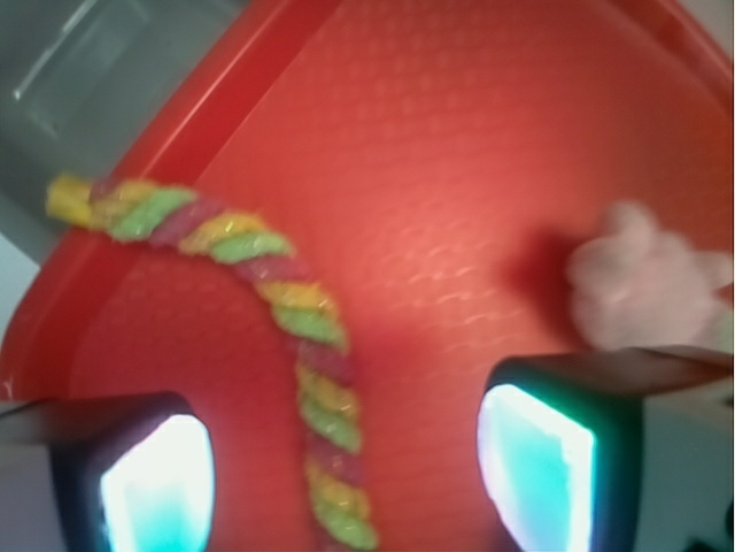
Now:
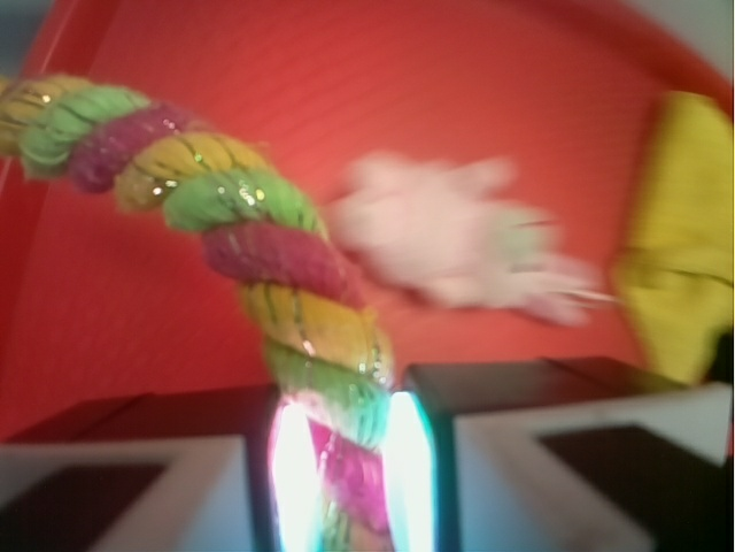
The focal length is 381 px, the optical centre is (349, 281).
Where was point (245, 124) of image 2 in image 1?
[484, 129]
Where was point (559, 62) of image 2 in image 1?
out of view
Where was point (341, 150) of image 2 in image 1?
[569, 190]
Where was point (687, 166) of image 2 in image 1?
out of view
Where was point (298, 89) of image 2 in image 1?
[546, 114]
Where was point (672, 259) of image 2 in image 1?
out of view
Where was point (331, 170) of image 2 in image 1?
[552, 207]
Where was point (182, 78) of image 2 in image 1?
[437, 61]
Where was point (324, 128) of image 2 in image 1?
[559, 162]
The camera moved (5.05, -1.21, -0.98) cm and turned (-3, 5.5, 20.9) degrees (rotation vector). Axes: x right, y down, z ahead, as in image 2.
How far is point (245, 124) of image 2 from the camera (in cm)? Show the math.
Match in image 1: (484, 129)
Lens distortion: small
With the camera's turn undone = (484, 129) rotated by (3, -5.5, -20.9) degrees = (382, 77)
Parallax in x = 382 - 245 = 137 px
Pixels from centre = 382 - 349 = 33 px
Depth = (focal length × move right - pixels from centre × move ahead) / parallax = (381 × 5.05 - 33 × (-0.98)) / 137 = (1924.05 - (-32.34)) / 137 = 1956.39 / 137 = 14.3 cm
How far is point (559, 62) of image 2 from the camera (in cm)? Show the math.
Match in image 1: out of view, so can't triangulate
Estimated depth ≈ 15.5 cm
